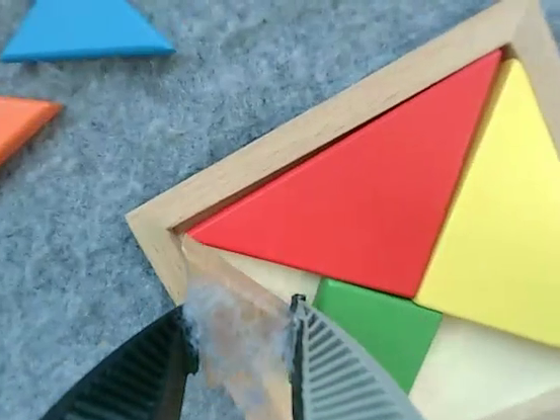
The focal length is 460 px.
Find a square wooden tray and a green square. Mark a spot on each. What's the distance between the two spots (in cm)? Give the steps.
Square wooden tray: pixel (246, 167), depth: about 12.5 cm
Green square: pixel (383, 328), depth: about 13.1 cm
Difference across the image: about 6.0 cm
Depth difference = 13.1 - 12.5 = 0.6 cm
Distance = sqrt(difference across the image^2 + depth difference^2) = sqrt(6.0^2 + 0.6^2) = 6.0 cm
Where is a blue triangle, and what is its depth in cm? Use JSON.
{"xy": [85, 28], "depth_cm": 11.8}
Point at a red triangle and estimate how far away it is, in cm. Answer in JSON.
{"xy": [368, 202], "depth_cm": 12.4}
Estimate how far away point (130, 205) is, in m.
0.137
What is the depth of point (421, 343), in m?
0.131
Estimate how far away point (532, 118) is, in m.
0.117
